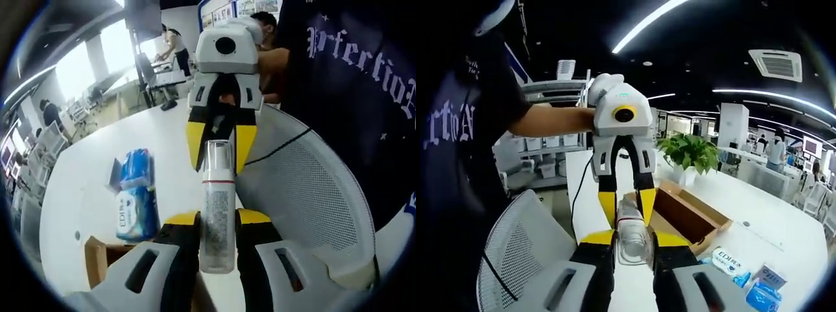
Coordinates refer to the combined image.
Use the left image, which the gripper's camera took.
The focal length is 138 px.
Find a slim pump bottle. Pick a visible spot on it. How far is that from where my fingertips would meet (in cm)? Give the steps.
Where the fingertips would meet: pixel (211, 203), depth ≈ 12.4 cm
Slim pump bottle: pixel (218, 215), depth ≈ 9.7 cm
Ahead = object depth - fingertip depth = 9.7 - 12.4 = -2.7 cm
Right of the fingertips ≈ 0.6 cm
Down from the fingertips ≈ -0.1 cm
Straight-line distance = √(ahead² + right² + down²) = √((-2.7)² + 0.6² + (-0.1)²) = 2.8 cm
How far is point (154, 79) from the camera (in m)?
0.842
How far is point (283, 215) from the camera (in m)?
0.257
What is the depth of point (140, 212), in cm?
26.8
